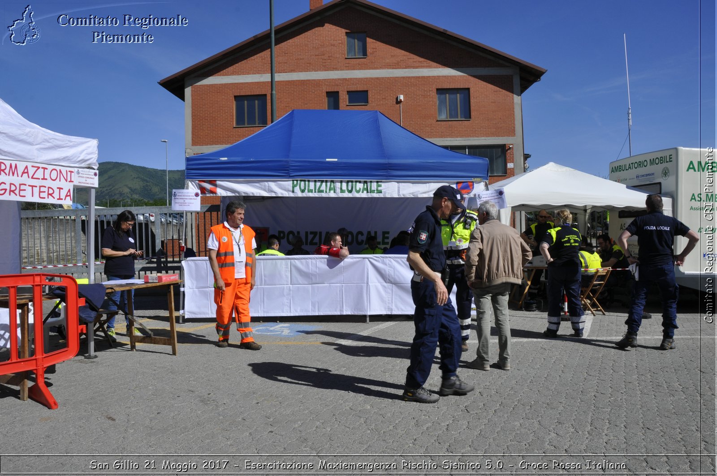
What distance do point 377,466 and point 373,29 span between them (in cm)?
2642

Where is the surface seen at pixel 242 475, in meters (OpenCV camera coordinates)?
(-0.74, 1.52, 3.38)

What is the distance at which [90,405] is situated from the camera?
184 inches

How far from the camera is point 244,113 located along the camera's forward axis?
2681 cm

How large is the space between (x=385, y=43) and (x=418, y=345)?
80.8 feet

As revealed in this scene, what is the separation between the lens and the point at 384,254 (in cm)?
909

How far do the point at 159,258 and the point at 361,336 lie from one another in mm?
6493

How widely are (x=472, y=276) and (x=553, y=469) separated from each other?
2.66 metres

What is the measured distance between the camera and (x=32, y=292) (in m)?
5.17

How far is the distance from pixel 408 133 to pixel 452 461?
849 cm

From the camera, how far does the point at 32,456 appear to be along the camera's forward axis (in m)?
3.61

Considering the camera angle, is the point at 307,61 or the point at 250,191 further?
the point at 307,61

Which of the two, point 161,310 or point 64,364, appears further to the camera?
point 161,310

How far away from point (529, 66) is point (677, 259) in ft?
69.3

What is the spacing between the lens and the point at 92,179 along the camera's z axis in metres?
6.87

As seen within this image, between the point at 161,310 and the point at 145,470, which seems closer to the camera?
the point at 145,470

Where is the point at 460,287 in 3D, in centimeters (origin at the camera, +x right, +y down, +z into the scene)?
(132, 64, 685)

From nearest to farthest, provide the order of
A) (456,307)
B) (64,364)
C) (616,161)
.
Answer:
(64,364) → (456,307) → (616,161)

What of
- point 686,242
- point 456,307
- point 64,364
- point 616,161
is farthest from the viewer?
point 616,161

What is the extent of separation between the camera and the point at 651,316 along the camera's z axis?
9.57 metres

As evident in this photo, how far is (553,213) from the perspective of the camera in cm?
1470

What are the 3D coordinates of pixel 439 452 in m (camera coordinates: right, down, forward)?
(0.56, 1.50, 3.67)

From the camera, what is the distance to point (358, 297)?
897cm
